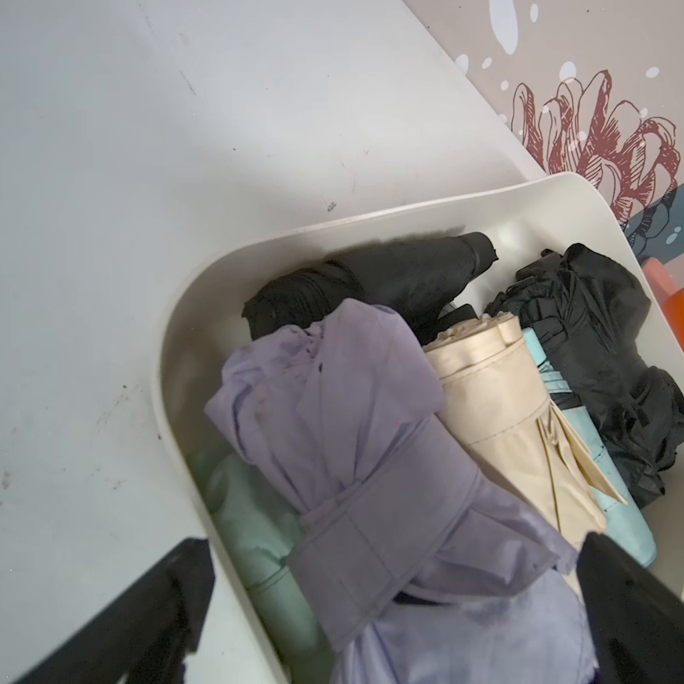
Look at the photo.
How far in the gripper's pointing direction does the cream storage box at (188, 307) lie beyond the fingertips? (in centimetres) 5.6 centimetres
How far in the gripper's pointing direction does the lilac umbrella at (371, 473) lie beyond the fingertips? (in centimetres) 2.6 centimetres
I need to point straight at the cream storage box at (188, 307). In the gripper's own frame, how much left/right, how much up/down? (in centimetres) left 6.9 centimetres, then up 3.8 centimetres
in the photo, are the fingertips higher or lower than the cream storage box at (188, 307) lower
